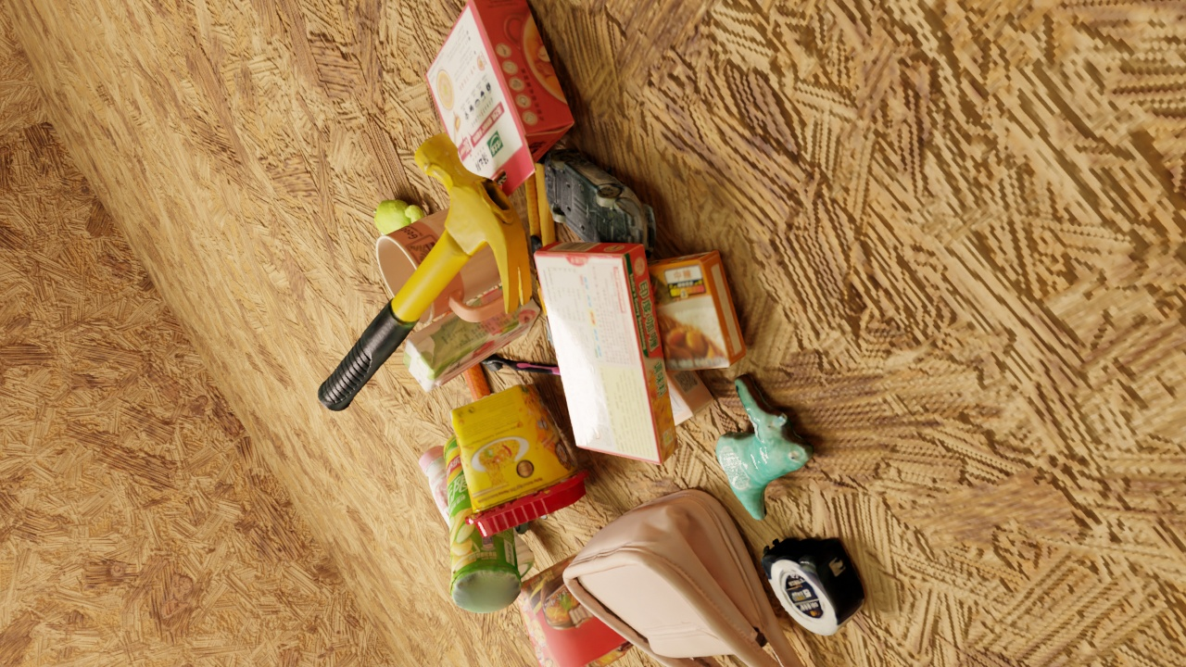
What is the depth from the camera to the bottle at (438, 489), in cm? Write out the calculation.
Opposite edges: (420, 457), (522, 575)
True size parallel to the image plane: about 19.7 cm
Size in the image = sqrt((522 - 420)^2 + (575 - 457)^2) = 156 px
Focal length: about 850 px
Distance from the camera = focal length * true size / size in the image = 850 * 19.7 / 156 = 107.3 cm
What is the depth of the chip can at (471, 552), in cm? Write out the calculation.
Opposite edges: (456, 440), (465, 610)
True size parallel to the image plane: about 18.4 cm
Size in the image = sqrt((465 - 456)^2 + (610 - 440)^2) = 170 px
Distance from the camera = focal length * true size / size in the image = 850 * 18.4 / 170 = 92.0 cm
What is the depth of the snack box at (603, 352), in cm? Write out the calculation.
Opposite edges: (588, 243), (626, 458)
True size parallel to the image plane: about 15.2 cm
Size in the image = sqrt((626 - 588)^2 + (458 - 243)^2) = 218 px
Distance from the camera = focal length * true size / size in the image = 850 * 15.2 / 218 = 59.3 cm
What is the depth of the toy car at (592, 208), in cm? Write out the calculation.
Opposite edges: (541, 162), (655, 241)
True size parallel to the image plane: about 9.9 cm
Size in the image = sqrt((655 - 541)^2 + (241 - 162)^2) = 139 px
Distance from the camera = focal length * true size / size in the image = 850 * 9.9 / 139 = 60.5 cm
